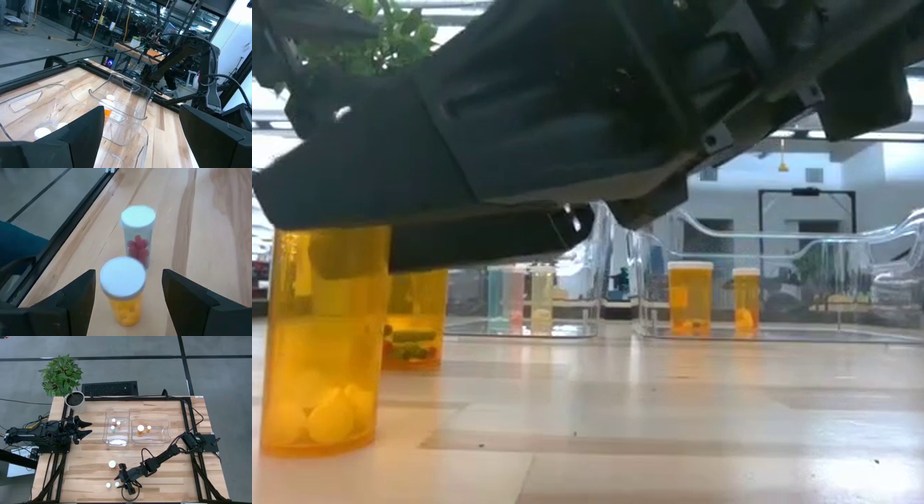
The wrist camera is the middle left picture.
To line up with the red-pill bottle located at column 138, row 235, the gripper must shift right.
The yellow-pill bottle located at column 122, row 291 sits 2.6 centimeters from the gripper's fingertips.
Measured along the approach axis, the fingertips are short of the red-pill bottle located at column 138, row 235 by 2.0 centimeters.
